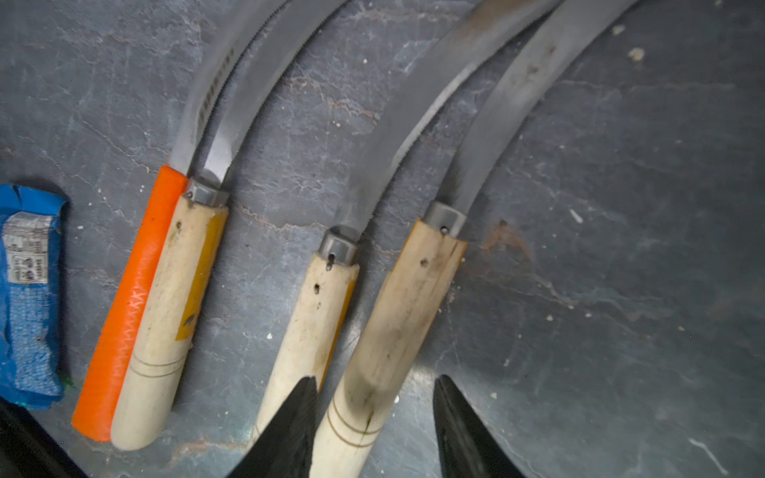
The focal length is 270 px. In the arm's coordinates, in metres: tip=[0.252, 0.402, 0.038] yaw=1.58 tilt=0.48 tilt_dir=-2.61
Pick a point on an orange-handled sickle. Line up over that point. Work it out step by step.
Orange-handled sickle: pixel (99, 395)
Spot straight below the gripper: (381, 381)
Gap right in the image: about -0.154 m
Gap up in the image: about -0.031 m
Image right, in the arm's axes = (cos(yaw), sin(yaw)) = (cos(1.58), sin(1.58)) = (-0.009, 1.000)
Image up, in the arm's axes = (-sin(yaw), cos(yaw)) = (-1.000, -0.009)
Move = gap right * image right + gap up * image up = -0.154 * (-0.009, 1.000) + (-0.031) * (-1.000, -0.009) = (0.032, -0.154) m
Goal = tip + move = (0.252, 0.402) + (0.032, -0.154) = (0.284, 0.248) m
Length of the move = sqrt(0.032^2 + (-0.154)^2) = 0.157 m
Already lined up (within 0.02 m)? 0.157 >= 0.02, so no
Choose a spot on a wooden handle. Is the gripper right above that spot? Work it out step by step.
Wooden handle: pixel (173, 302)
Spot straight below the gripper: (381, 381)
Gap right in the image: about -0.101 m
Gap up in the image: about 0.021 m
Image right, in the arm's axes = (cos(yaw), sin(yaw)) = (cos(1.58), sin(1.58)) = (-0.009, 1.000)
Image up, in the arm's axes = (-sin(yaw), cos(yaw)) = (-1.000, -0.009)
Move = gap right * image right + gap up * image up = -0.101 * (-0.009, 1.000) + 0.021 * (-1.000, -0.009) = (-0.020, -0.101) m
Goal = tip + move = (0.252, 0.402) + (-0.020, -0.101) = (0.232, 0.301) m
Length of the move = sqrt((-0.020)^2 + (-0.101)^2) = 0.103 m
Lined up (within 0.02 m)? 0.103 >= 0.02, so no
